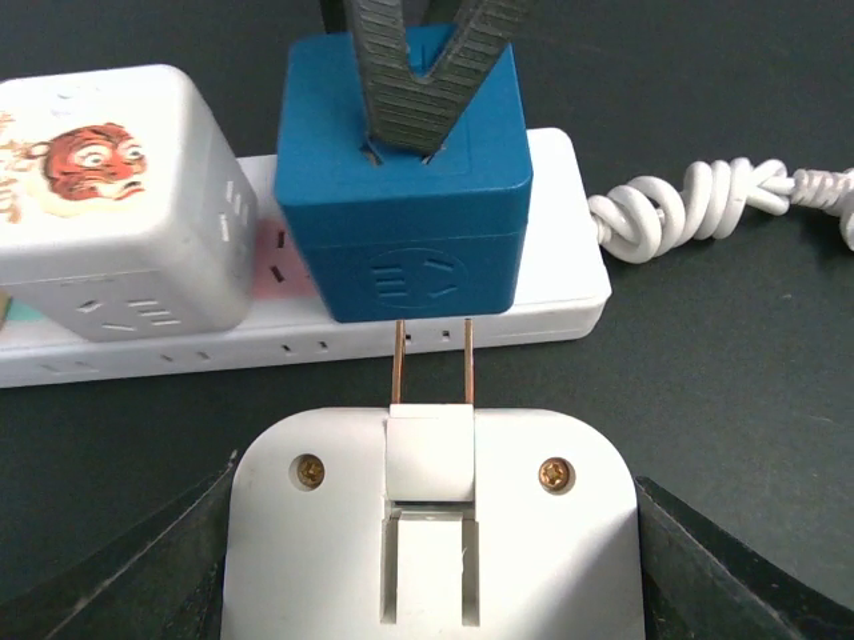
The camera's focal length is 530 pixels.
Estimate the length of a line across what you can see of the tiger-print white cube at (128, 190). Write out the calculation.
True span ≈ 7.7 cm
Opposite edges: (128, 68), (128, 339)
Span in the image = 339 - 68 = 271 px
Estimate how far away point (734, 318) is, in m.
0.192
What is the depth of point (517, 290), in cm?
17.0
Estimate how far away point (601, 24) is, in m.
0.270
